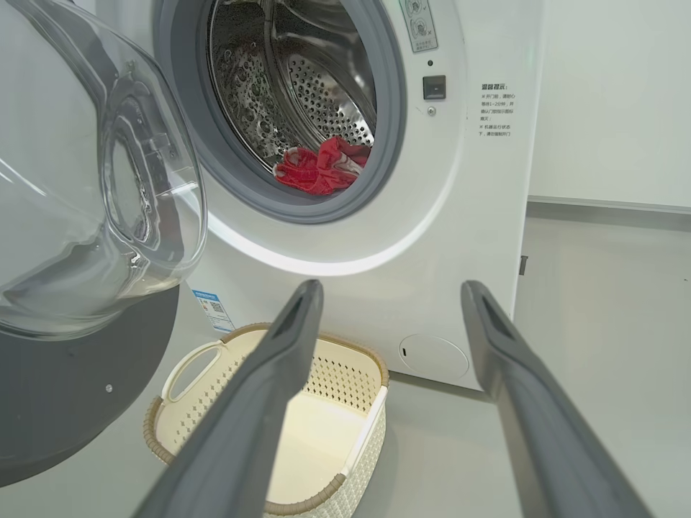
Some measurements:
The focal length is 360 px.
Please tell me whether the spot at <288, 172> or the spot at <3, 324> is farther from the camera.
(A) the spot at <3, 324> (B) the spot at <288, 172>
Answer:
(B) the spot at <288, 172>
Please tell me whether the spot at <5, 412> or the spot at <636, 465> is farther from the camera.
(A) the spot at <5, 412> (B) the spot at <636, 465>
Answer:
(B) the spot at <636, 465>
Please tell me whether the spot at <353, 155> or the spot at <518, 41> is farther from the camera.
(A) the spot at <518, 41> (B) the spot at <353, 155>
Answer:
(B) the spot at <353, 155>
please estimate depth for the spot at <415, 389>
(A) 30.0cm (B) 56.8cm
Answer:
(B) 56.8cm
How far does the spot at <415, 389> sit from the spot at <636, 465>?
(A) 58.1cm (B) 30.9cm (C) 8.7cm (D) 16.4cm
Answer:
(B) 30.9cm
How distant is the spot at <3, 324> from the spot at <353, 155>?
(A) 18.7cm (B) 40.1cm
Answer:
(B) 40.1cm
